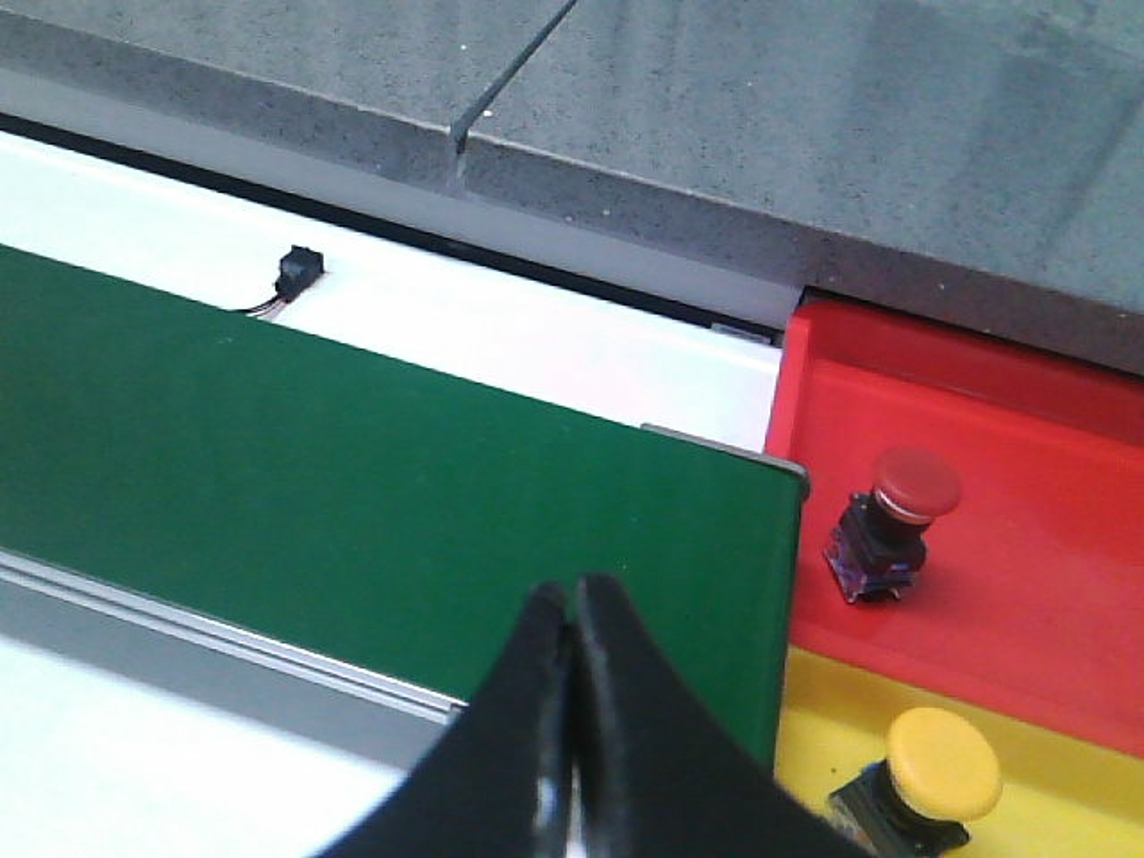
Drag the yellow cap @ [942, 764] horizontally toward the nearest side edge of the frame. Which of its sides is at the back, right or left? left
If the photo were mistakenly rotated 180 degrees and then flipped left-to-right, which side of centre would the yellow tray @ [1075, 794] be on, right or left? right
